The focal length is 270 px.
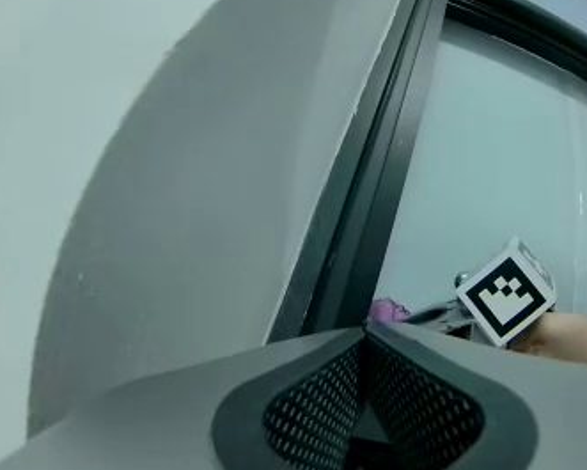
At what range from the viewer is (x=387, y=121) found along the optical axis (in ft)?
1.122

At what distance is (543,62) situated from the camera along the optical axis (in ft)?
1.331

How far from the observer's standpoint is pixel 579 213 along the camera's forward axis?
1.106 ft

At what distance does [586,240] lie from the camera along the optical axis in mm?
326

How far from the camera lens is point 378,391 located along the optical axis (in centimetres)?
9.8

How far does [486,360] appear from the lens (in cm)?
7.1

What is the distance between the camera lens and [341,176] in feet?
1.054

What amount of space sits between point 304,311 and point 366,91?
1.009 ft

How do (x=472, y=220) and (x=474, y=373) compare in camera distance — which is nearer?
(x=474, y=373)

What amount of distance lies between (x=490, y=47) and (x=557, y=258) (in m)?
0.527

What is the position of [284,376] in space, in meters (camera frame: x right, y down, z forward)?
(-0.004, 0.042, 0.077)

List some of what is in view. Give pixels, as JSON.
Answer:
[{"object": "cloth", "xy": [387, 311]}]

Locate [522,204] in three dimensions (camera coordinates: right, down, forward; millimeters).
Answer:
(402, -45, 362)

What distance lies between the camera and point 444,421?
0.063m

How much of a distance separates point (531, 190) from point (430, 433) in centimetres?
51.1

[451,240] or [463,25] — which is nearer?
[451,240]

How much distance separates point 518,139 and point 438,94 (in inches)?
7.51

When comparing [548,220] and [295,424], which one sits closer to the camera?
[295,424]
